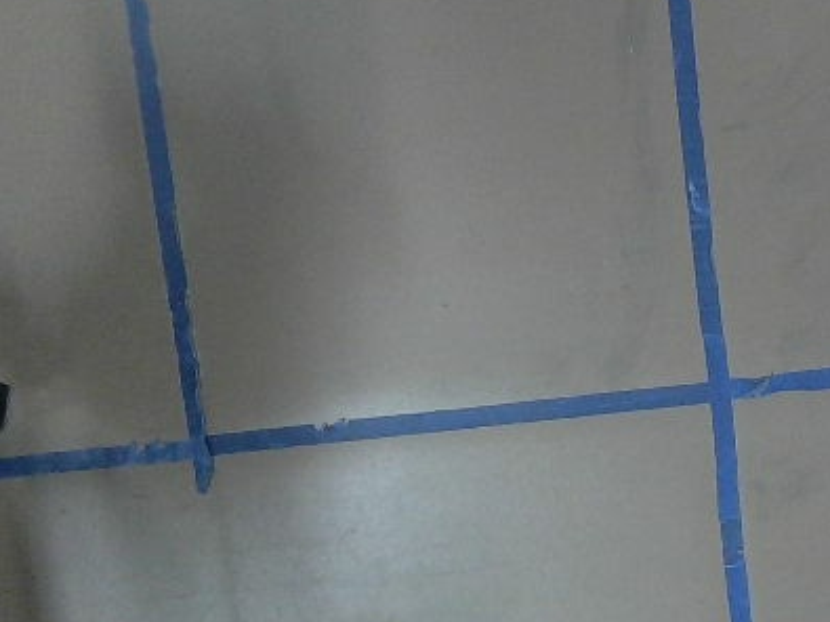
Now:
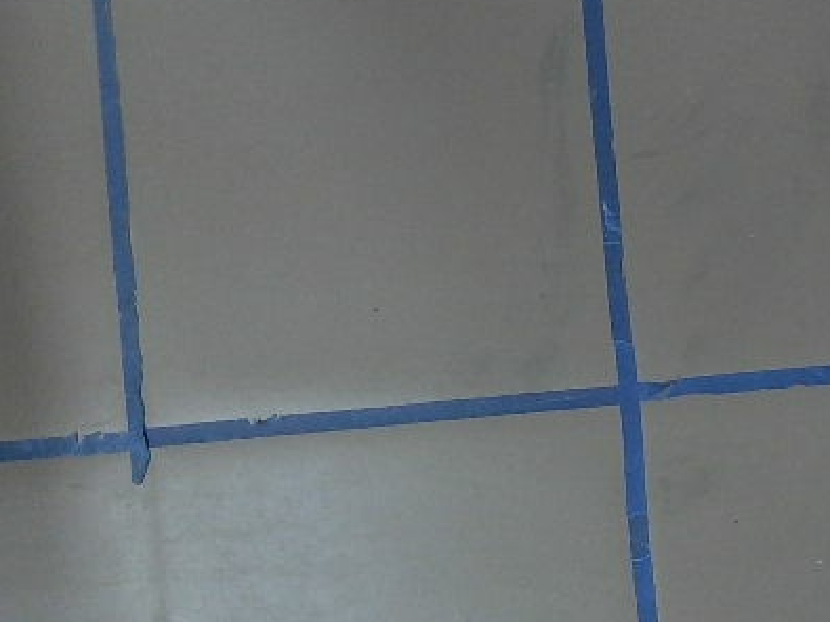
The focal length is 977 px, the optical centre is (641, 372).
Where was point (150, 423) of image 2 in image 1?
[211, 430]
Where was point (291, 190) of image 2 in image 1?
[348, 176]
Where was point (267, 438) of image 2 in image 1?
[336, 444]
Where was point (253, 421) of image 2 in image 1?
[319, 426]
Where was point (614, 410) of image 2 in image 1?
[704, 409]
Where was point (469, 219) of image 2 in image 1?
[543, 204]
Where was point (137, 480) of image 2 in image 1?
[202, 489]
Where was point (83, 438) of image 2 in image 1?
[142, 447]
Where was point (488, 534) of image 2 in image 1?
[571, 542]
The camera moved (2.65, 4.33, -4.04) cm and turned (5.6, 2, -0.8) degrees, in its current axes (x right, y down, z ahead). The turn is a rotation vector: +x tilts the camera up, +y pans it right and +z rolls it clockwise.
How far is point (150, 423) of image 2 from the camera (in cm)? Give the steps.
Match in image 1: (211, 430)
Lens distortion: small
With the camera's turn undone = (211, 430) rotated by (-5.6, -2, 0.8) degrees = (163, 522)
Disparity in y = 522 - 423 = 99 px
Pixels from centre = 522 - 372 = 150 px
Depth = (focal length · move down - pixels from centre · move ahead) / disparity = (977 · 4.33 - 150 · (-4.04)) / 99 = (4230.41 - (-606)) / 99 = 4836.41 / 99 = 48.9 cm
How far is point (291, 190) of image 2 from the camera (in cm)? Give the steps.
Match in image 1: (348, 176)
Lens distortion: small
With the camera's turn undone = (348, 176) rotated by (-5.6, -2, 0.8) degrees = (317, 268)
Disparity in y = 268 - 190 = 78 px
Pixels from centre = 268 - 372 = -104 px
Depth = (focal length · move down - pixels from centre · move ahead) / disparity = (977 · 4.33 - (-104) · (-4.04)) / 78 = (4230.41 - 420.16) / 78 = 3810.25 / 78 = 48.8 cm
